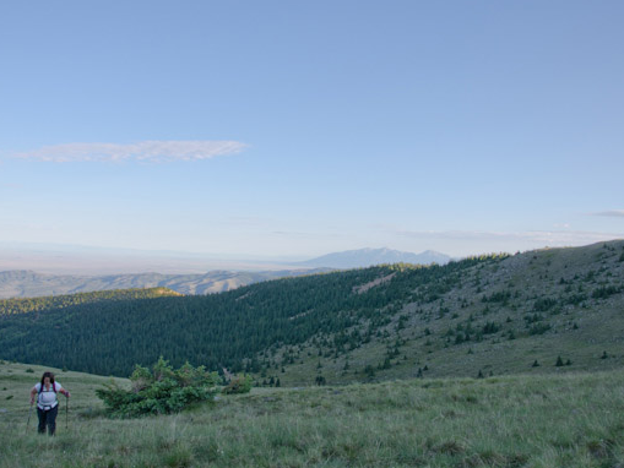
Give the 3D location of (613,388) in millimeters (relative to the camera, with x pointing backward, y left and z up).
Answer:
(-12302, -8984, -4630)

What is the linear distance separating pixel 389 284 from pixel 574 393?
6784cm

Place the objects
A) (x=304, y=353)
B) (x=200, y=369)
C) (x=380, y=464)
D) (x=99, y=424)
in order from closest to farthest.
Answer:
(x=380, y=464), (x=99, y=424), (x=200, y=369), (x=304, y=353)

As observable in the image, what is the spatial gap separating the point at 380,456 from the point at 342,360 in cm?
3715

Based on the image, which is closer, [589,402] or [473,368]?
[589,402]

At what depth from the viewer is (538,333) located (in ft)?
105

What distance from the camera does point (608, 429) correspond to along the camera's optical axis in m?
7.88

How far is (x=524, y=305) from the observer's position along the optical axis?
129ft

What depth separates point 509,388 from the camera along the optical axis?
14.6 m

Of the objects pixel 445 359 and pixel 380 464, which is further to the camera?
pixel 445 359

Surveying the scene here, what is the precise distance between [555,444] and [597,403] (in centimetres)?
389

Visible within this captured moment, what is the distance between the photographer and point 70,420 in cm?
1551

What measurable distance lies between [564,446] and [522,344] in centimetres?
2541

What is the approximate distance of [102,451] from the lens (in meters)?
8.51

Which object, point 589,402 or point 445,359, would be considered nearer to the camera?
point 589,402

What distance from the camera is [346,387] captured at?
20096 mm

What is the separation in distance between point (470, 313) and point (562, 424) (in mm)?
36712

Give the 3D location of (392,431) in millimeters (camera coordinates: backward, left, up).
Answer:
(-9035, -1783, -4404)

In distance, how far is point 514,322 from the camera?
119 ft

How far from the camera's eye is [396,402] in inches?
563

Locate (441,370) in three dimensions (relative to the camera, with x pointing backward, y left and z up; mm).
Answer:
(-29322, -9341, -9883)

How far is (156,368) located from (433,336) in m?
29.1

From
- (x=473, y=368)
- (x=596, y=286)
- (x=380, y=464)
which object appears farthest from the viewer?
(x=596, y=286)
